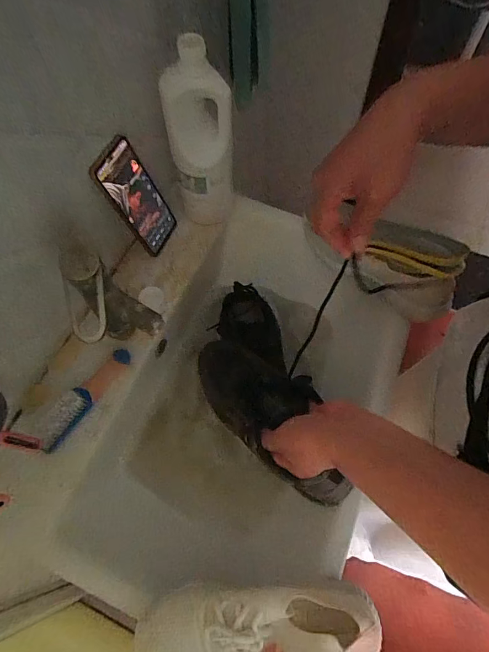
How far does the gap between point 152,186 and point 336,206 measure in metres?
0.348

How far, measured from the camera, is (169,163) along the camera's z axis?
0.620 meters

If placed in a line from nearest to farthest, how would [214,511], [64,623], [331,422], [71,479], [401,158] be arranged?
[401,158] → [331,422] → [71,479] → [214,511] → [64,623]

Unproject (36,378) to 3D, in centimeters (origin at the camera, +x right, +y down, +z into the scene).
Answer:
(-29.1, 7.3, 52.2)

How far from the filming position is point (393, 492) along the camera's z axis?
0.286m

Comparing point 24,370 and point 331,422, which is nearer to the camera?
point 331,422

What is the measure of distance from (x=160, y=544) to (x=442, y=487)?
0.393 metres

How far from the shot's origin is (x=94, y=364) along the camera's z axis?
58.0cm

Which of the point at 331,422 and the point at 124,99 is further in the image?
the point at 124,99

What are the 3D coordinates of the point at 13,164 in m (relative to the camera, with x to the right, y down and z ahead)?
(-0.233, -0.163, 0.377)

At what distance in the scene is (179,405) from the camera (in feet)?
2.043

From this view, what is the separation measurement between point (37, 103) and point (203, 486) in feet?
1.745

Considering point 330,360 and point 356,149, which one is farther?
point 330,360

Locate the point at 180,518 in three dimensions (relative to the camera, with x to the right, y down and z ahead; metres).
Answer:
(-0.091, 0.276, 0.538)

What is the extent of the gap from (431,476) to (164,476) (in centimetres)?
41.2

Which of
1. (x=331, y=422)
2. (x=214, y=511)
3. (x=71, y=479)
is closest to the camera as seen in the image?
(x=331, y=422)

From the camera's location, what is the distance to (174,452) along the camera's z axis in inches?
23.36

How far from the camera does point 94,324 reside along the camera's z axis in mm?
544

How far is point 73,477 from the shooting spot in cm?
48.8

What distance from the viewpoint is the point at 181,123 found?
0.483 m

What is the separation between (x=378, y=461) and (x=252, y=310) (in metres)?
0.350

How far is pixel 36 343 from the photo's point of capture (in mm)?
503

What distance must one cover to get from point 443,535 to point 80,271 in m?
0.406
